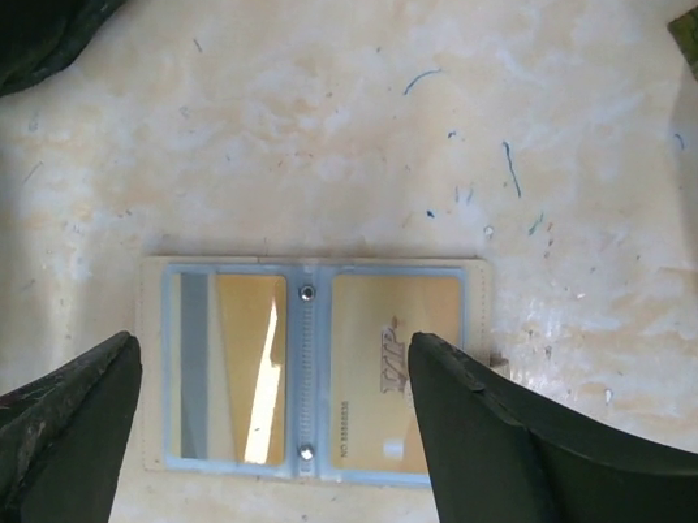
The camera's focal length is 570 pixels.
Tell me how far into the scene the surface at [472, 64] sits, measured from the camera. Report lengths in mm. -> Roughly 248 millimetres.
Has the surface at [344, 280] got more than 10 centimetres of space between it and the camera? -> Yes
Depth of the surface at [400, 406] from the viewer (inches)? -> I'd say 10.0 inches.
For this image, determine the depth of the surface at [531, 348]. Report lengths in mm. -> Roughly 249 millimetres.
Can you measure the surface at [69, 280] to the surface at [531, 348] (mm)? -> They're about 217 millimetres apart.
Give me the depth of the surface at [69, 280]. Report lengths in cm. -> About 26.4 centimetres from the camera.
